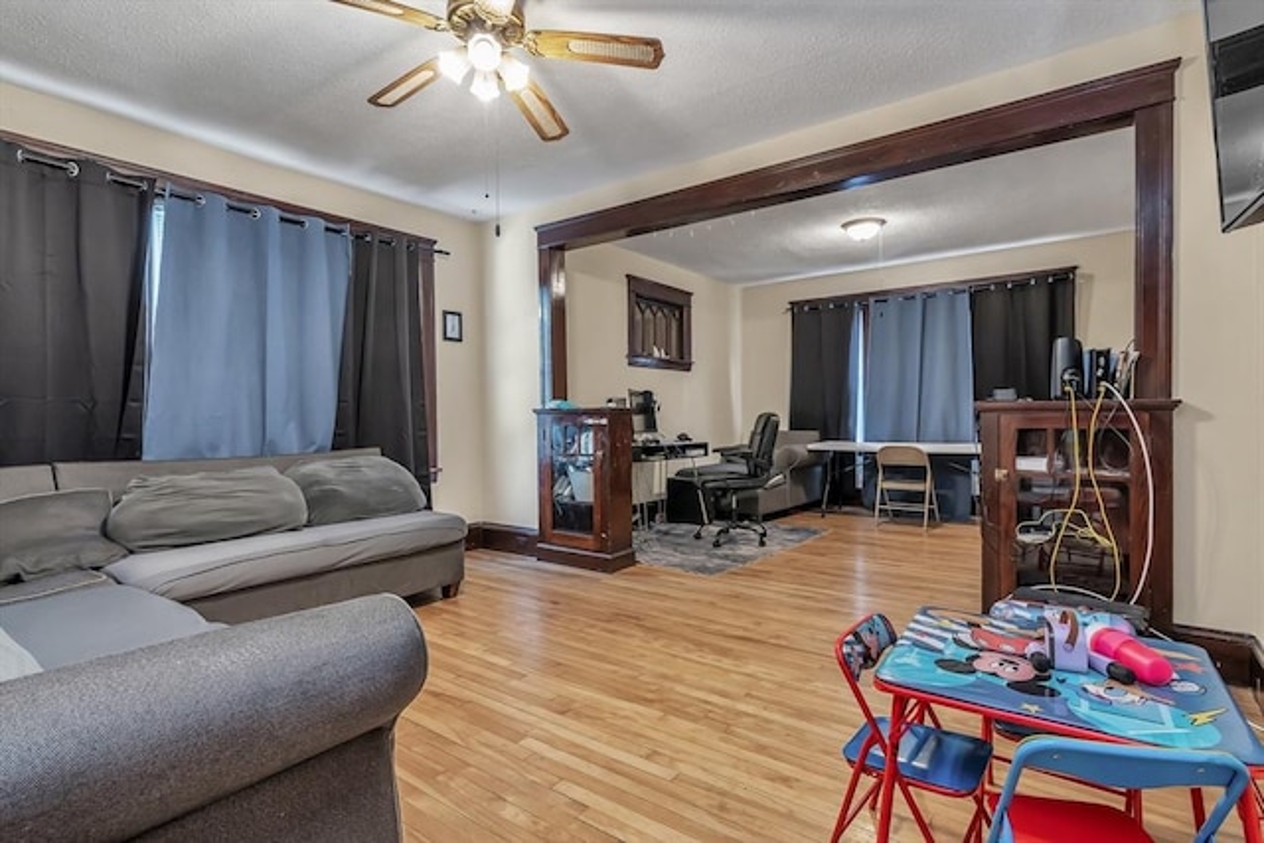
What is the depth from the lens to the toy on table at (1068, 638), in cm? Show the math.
Edge pixels: (989, 611), (1176, 677)
Real size parallel to the image plane: about 38.6 cm
Apparent size = sqrt((1176 - 989)^2 + (677 - 611)^2) = 198 px
Focal length: about 610 px
Depth = focal length * real size / apparent size = 610 * 38.6 / 198 = 118.9 cm
